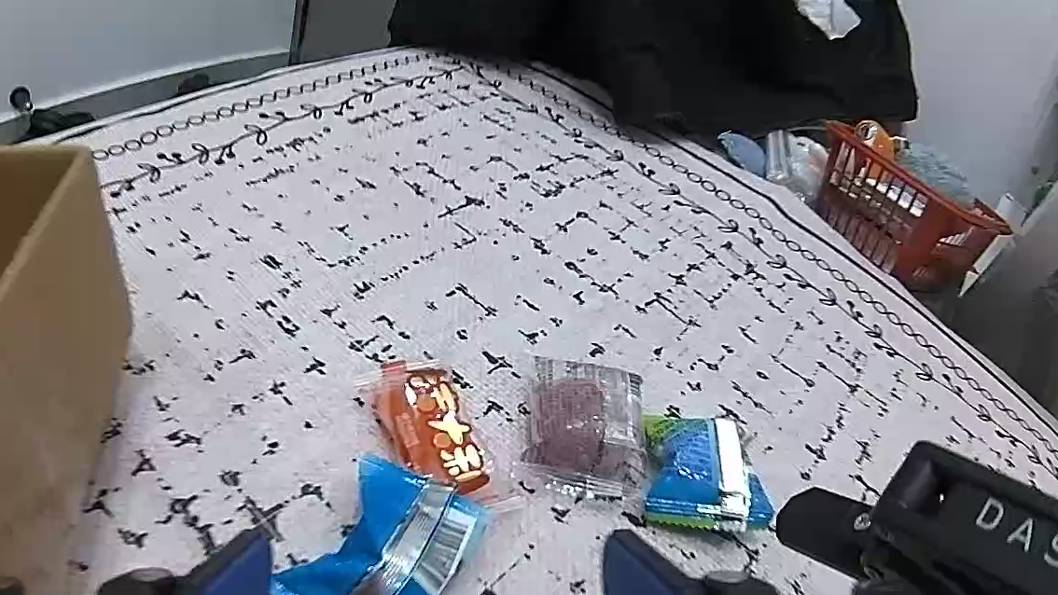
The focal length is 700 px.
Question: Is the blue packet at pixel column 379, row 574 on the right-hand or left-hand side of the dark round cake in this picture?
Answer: Left.

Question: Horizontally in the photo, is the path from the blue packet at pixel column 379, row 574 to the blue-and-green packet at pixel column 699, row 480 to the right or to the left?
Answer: Right.

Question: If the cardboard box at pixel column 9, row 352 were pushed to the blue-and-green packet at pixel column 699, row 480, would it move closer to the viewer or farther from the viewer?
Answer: Farther.

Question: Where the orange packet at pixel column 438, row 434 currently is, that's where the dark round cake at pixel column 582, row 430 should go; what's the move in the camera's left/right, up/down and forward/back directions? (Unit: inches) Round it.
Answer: Left 2 inches; down 0 inches; back 0 inches.

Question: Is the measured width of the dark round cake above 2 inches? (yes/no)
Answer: No.

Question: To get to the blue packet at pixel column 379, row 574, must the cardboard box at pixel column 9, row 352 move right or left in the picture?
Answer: Right.

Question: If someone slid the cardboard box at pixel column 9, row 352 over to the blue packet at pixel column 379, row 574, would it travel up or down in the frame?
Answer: Down.

